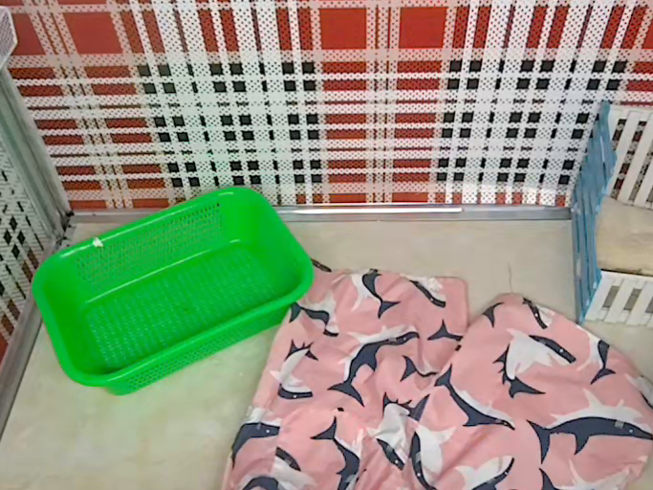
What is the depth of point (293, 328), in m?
1.006
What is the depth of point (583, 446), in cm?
95.3
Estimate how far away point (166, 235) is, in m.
1.121
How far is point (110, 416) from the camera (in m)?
0.989
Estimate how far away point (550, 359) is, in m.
1.041
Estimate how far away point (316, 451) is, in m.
0.955
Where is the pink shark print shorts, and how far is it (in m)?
(380, 415), 0.967 m
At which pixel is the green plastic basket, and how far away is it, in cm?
(142, 303), 111.0 cm
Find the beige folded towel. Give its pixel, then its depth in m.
(633, 236), 1.142 m
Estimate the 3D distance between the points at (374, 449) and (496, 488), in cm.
16.7
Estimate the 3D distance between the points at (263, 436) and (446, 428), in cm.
25.2
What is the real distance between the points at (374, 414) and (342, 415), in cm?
4.4
